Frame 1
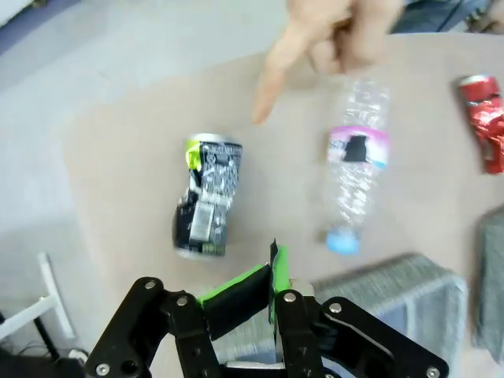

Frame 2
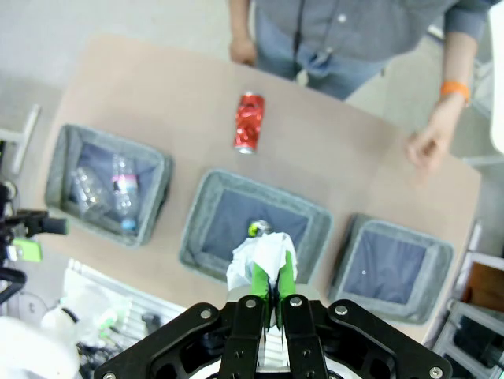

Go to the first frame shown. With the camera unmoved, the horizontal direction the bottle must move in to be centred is left.
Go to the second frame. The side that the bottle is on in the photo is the left.
